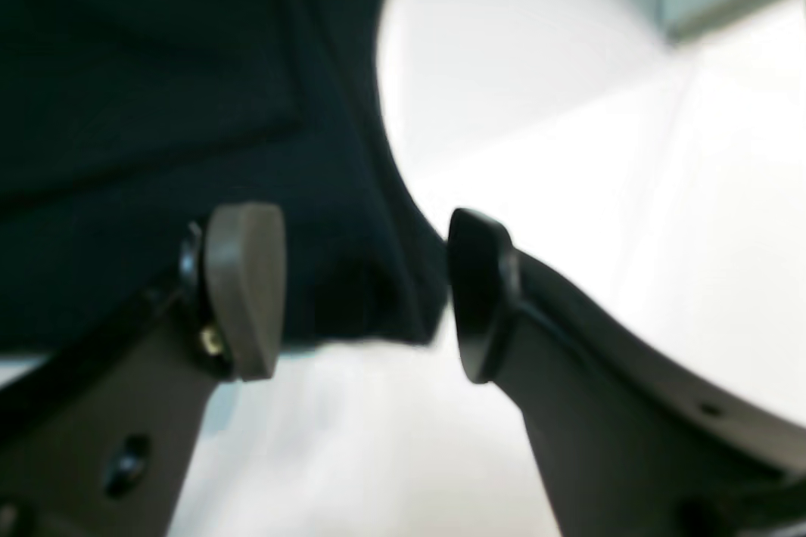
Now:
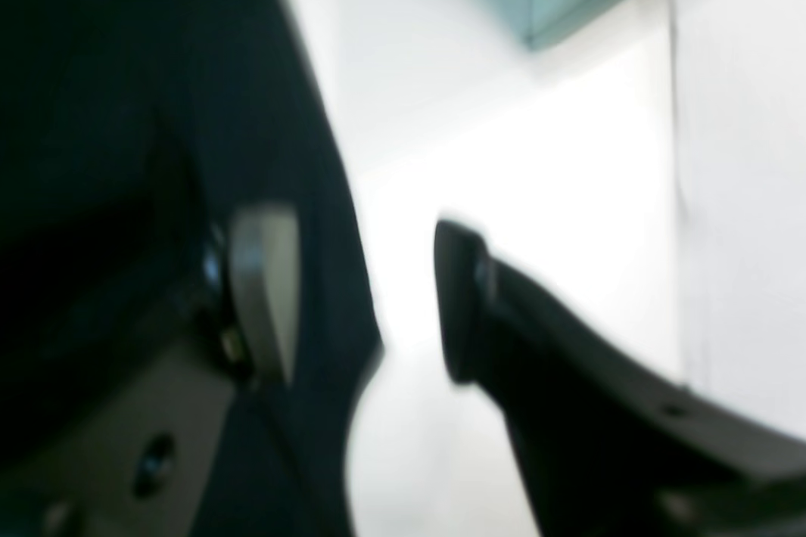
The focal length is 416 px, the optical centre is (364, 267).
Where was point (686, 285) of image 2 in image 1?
out of view
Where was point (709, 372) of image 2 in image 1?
out of view
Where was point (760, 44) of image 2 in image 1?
out of view
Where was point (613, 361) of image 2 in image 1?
on the gripper
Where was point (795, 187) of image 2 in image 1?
out of view
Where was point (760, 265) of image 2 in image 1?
out of view
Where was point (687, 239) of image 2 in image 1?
out of view
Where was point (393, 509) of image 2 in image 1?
out of view
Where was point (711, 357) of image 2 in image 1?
out of view
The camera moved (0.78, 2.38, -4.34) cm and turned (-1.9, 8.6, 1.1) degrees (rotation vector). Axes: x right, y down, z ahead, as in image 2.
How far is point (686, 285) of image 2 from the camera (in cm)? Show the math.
In image 1: out of view, so can't triangulate
Depth by eye ≈ 30.6 cm
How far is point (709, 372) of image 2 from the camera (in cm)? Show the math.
In image 1: out of view, so can't triangulate
Depth by eye ≈ 31.4 cm
